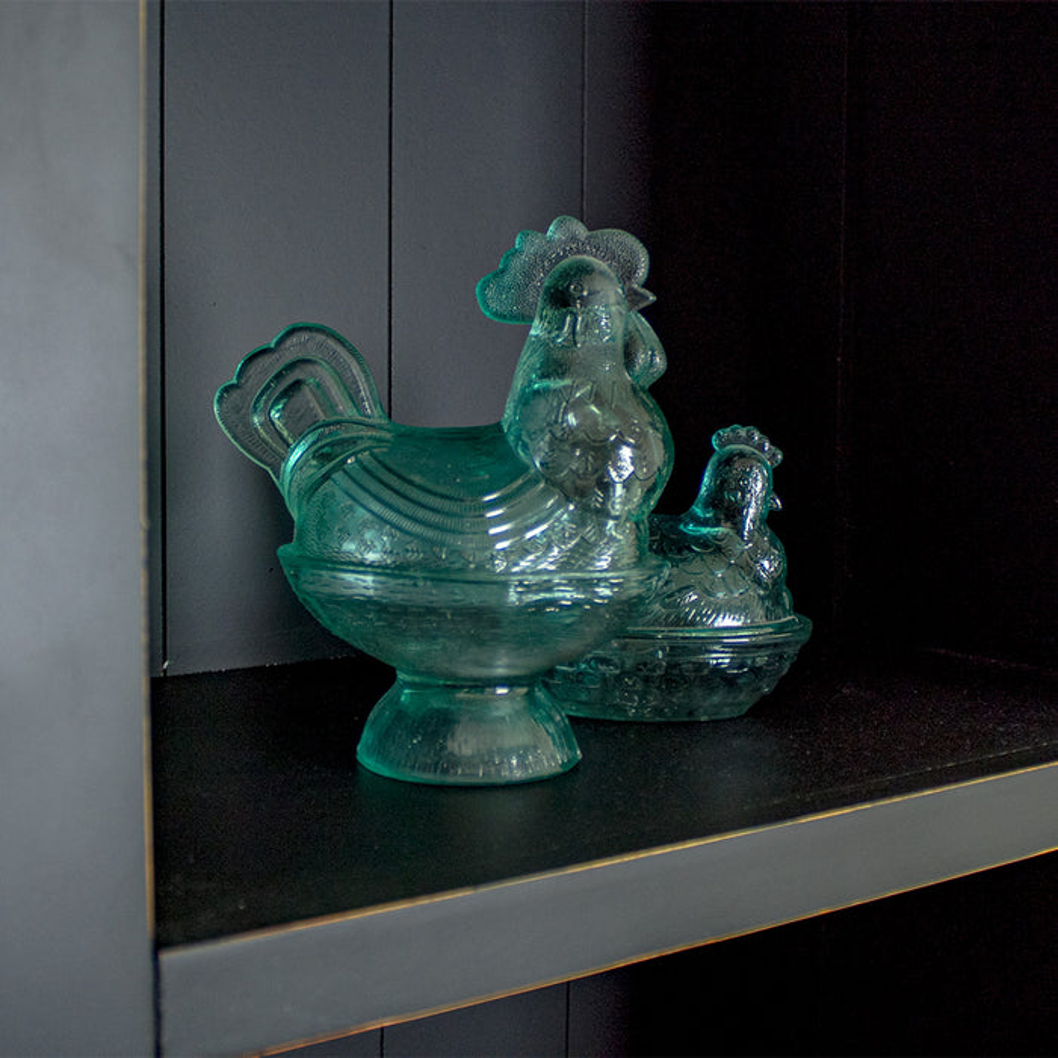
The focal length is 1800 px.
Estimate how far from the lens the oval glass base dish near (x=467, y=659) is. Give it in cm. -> 66.9
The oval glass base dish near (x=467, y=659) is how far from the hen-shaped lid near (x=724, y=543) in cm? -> 16.1
